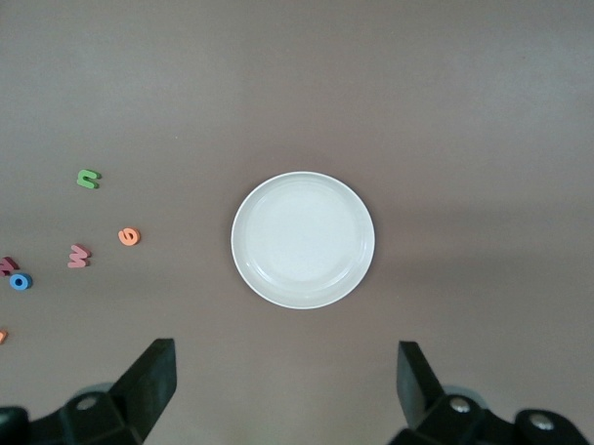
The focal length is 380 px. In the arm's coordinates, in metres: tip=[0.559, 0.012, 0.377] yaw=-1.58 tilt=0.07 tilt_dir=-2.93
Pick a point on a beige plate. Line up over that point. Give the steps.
Beige plate: pixel (304, 241)
Going straight down, the gripper lands at: (300, 206)
Offset right in the image ~ 0.004 m
Offset up in the image ~ -0.052 m
Image right, in the arm's axes = (cos(yaw), sin(yaw)) = (cos(-1.58), sin(-1.58)) = (-0.009, -1.000)
Image up, in the arm's axes = (-sin(yaw), cos(yaw)) = (1.000, -0.009)
Move = offset right * image right + offset up * image up = 0.004 * (-0.009, -1.000) + (-0.052) * (1.000, -0.009) = (-0.052, -0.004) m
Goal = tip + move = (0.559, 0.012) + (-0.052, -0.004) = (0.507, 0.008) m
Length of the move = sqrt((-0.052)**2 + (-0.004)**2) = 0.052 m
Lined up to begin with (within 0.02 m)? 0.052 >= 0.02, so no
